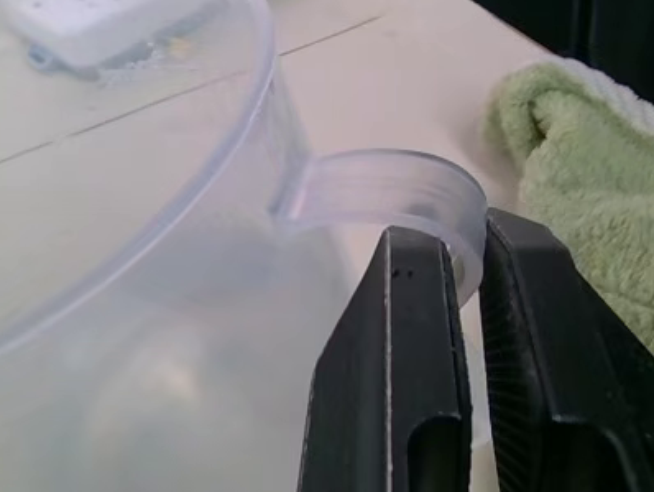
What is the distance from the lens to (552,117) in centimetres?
19.7

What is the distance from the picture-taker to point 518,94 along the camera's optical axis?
0.207m

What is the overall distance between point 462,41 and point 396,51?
0.031 meters

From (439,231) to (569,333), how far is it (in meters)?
0.025

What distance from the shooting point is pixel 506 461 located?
6.8cm

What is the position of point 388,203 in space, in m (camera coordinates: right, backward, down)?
(0.009, -0.090, -0.006)

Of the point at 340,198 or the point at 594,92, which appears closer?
the point at 340,198

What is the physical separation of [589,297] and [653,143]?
148mm

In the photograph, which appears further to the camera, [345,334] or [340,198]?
[340,198]

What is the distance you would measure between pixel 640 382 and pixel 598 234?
3.91 inches

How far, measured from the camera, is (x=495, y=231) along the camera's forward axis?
0.083 metres

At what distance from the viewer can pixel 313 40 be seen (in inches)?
12.49

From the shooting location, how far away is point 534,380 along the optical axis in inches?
2.43

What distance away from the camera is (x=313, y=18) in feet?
1.097

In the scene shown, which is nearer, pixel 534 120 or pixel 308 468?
pixel 308 468

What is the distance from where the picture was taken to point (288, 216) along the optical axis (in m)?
0.096

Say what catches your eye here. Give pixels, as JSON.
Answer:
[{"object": "clear plastic container", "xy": [55, 218]}]

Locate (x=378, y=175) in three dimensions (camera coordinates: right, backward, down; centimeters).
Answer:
(0.8, -9.4, -1.0)
